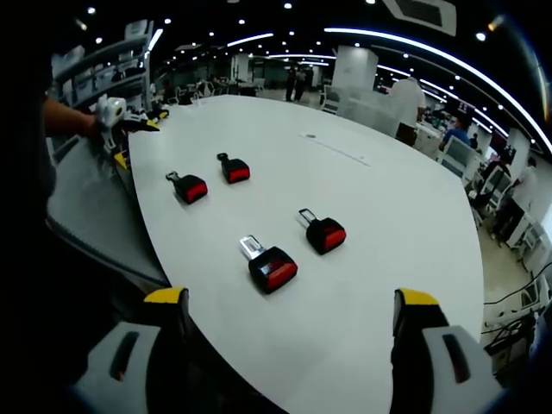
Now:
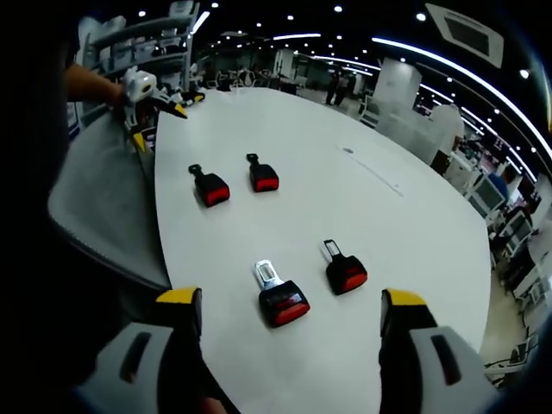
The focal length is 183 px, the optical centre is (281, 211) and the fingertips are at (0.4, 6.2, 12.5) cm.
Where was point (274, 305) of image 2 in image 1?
[264, 270]
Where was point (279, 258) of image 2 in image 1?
[261, 231]
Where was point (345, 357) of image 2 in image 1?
[343, 311]
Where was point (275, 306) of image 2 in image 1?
[265, 272]
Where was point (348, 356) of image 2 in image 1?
[345, 310]
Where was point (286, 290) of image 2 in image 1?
[272, 255]
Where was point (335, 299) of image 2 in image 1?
[320, 258]
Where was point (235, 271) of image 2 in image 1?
[222, 251]
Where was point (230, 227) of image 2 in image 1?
[211, 216]
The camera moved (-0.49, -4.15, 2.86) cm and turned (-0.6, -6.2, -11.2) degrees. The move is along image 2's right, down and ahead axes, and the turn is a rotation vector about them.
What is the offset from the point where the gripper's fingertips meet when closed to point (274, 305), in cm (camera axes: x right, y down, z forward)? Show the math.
In image 1: (264, 270)
Lens distortion: too large to triangulate
Depth ≈ 18.5 cm
Right of the camera ≈ -0.9 cm
Down from the camera ≈ 10.5 cm
From the fingertips = (right, down, depth) − fingertips = (-0.9, 10.5, 18.5) − (0.4, 6.2, 12.5) = (-1.3, 4.3, 6.0) cm
Between the fingers? no
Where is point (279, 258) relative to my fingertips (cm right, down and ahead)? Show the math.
In image 1: (261, 231)
Lens distortion: small
With the camera's turn undone = (261, 231) rotated by (0.6, 6.2, 11.2) degrees = (277, 227)
Parallax in y = 227 − 258 = -31 px
Pixels from centre = 227 − 211 = 16 px
Depth = (focal length × move down − pixels from centre × move ahead) ÷ parallax = (183 × (-4.15) − 16 × 2.86) ÷ (-31) = (-759.45 − 45.76) ÷ (-31) = -805.21 ÷ (-31) = 26.0 cm
Right of the camera ≈ -0.3 cm
Down from the camera ≈ 6.9 cm
From the fingertips = (right, down, depth) − fingertips = (-0.3, 6.9, 26.0) − (0.4, 6.2, 12.5) = (-0.7, 0.7, 13.5) cm
Between the fingers? no
